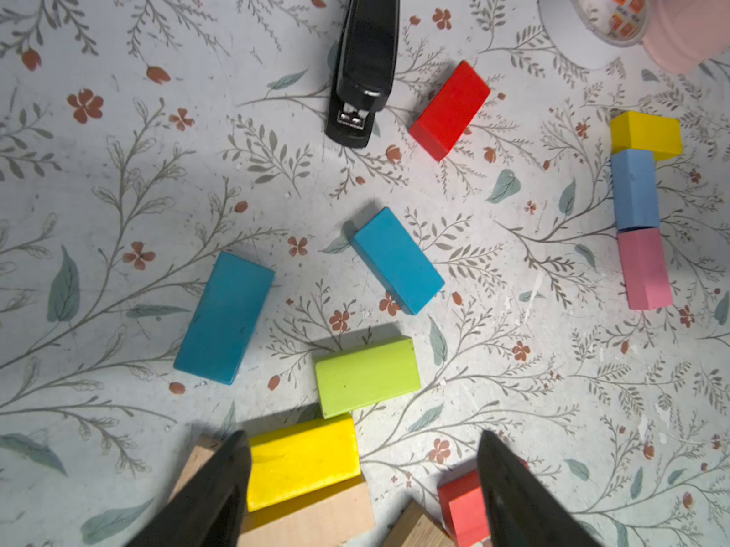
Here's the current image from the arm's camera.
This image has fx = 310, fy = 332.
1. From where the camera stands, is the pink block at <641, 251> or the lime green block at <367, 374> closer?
the lime green block
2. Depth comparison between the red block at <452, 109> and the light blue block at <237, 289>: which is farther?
the red block
